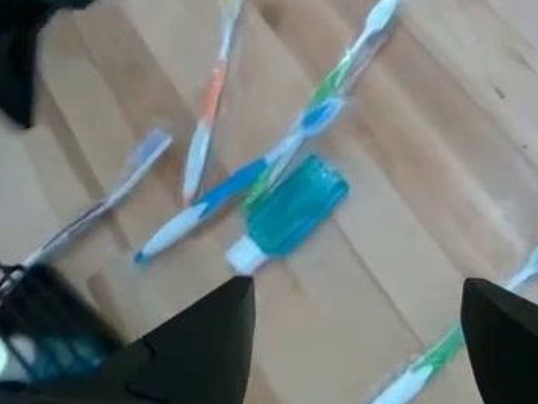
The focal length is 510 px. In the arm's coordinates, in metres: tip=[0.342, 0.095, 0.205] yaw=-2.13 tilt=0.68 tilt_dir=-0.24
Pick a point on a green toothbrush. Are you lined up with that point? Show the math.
Green toothbrush: pixel (451, 348)
Where the gripper would land if it went straight down: (415, 335)
Offset right in the image ≈ 0.021 m
Offset up in the image ≈ -0.008 m
Image right, in the arm's axes = (cos(yaw), sin(yaw)) = (cos(-2.13), sin(-2.13)) = (-0.531, -0.848)
Image up, in the arm's axes = (-sin(yaw), cos(yaw)) = (0.848, -0.531)
Move = offset right * image right + offset up * image up = 0.021 * (-0.531, -0.848) + (-0.008) * (0.848, -0.531) = (-0.018, -0.014) m
Target = tip + move = (0.342, 0.095) + (-0.018, -0.014) = (0.324, 0.081) m
Length of the move = sqrt((-0.018)^2 + (-0.014)^2) = 0.023 m
Lined up (within 0.02 m)? 0.023 >= 0.02, so no
